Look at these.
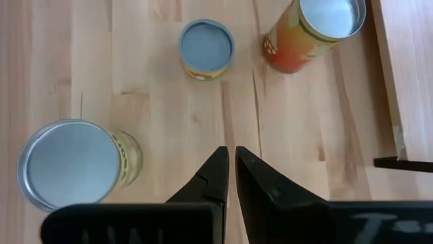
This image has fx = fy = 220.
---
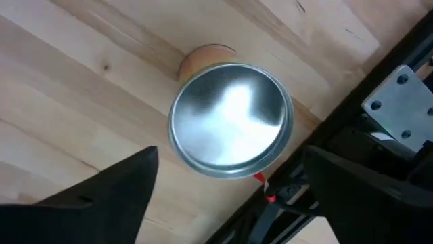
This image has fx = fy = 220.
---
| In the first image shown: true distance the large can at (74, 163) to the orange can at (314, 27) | 22.9 cm |
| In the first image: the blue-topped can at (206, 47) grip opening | 6.4 cm |
